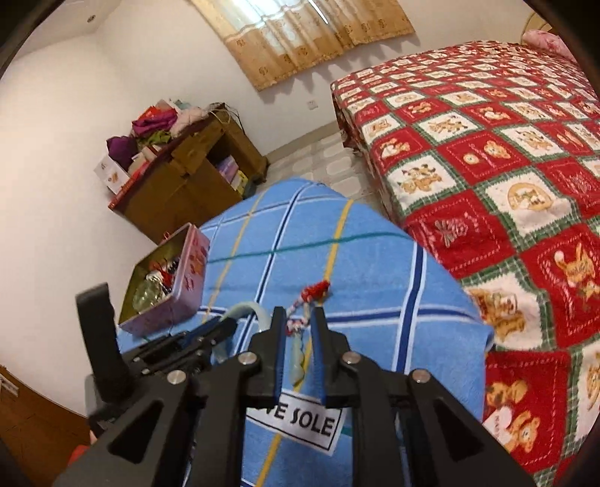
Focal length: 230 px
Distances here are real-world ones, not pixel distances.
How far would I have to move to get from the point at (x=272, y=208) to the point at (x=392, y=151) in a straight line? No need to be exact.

Going straight from the point at (x=272, y=208) to the point at (x=392, y=151) covers 20 cm.

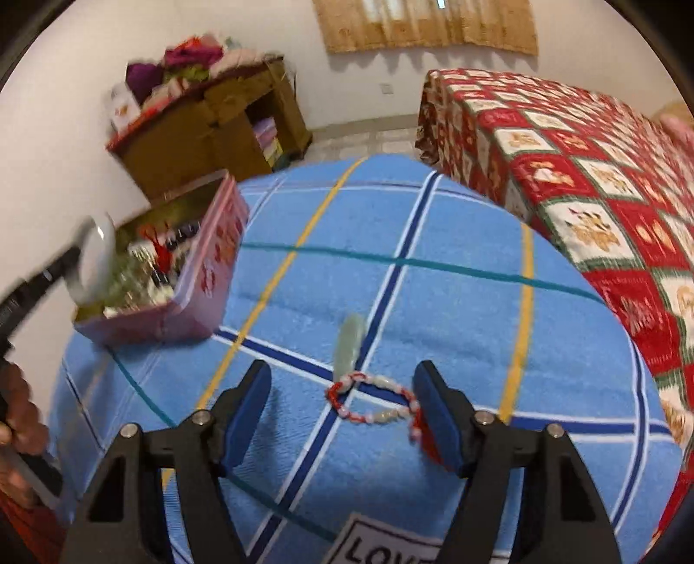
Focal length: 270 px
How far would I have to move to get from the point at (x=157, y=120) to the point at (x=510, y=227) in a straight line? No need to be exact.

Going straight from the point at (x=157, y=120) to the point at (x=510, y=227) covers 122 cm.

